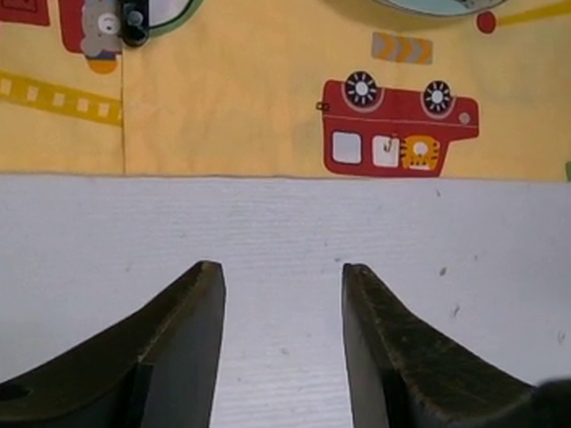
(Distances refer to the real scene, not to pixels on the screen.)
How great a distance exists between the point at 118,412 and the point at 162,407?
0.021m

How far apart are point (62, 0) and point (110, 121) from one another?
0.056m

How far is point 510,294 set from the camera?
1.283 ft

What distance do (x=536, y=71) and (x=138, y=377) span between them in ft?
1.179

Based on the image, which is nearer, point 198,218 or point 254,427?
point 198,218

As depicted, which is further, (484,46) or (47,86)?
(484,46)

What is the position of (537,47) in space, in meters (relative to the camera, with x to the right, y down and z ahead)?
(0.153, -0.101, 0.378)

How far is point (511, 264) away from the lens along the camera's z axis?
1.275ft

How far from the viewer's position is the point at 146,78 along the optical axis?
295mm

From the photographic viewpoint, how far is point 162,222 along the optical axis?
0.306 m

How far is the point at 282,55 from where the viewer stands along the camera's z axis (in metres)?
0.318

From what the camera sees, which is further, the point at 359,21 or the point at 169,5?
the point at 359,21

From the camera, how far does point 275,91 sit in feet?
1.047

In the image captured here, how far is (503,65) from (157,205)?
0.218 meters

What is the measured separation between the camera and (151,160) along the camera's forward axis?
29.9cm

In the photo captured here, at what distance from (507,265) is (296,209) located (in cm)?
14.7

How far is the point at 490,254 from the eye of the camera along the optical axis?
1.253 feet

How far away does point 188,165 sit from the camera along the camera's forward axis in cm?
30.6

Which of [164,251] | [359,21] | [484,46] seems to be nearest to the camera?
[164,251]

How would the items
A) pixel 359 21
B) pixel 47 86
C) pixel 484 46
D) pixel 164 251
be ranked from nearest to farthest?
pixel 47 86 → pixel 164 251 → pixel 359 21 → pixel 484 46

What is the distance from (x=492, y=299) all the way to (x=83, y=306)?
0.239 meters

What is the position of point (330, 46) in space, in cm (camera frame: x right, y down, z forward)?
(2.4, -8.8, 32.7)

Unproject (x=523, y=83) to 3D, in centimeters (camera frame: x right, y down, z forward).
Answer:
(14.4, -7.9, 37.6)
